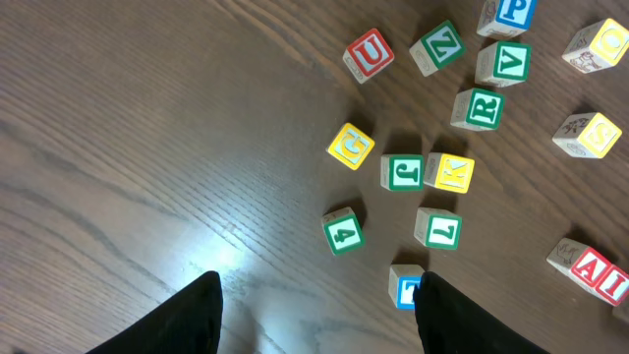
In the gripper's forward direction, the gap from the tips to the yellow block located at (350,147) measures 18 centimeters.
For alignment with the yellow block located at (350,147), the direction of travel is right.
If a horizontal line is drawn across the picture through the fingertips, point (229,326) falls below it.
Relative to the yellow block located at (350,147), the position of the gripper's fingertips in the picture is lower.
